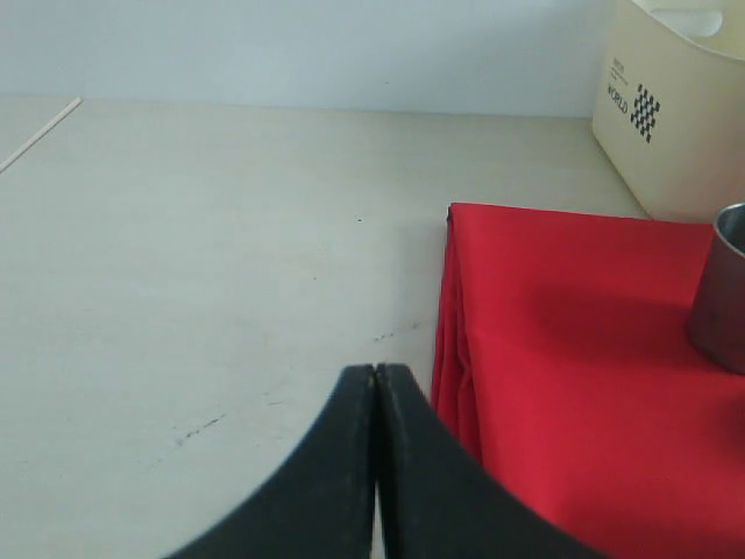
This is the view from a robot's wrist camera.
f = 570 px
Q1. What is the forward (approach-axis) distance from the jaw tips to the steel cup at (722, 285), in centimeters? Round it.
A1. About 19 cm

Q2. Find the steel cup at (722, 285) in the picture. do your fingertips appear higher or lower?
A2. Lower

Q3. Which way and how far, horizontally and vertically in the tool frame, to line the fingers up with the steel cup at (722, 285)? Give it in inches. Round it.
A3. Right 8 in and down 2 in

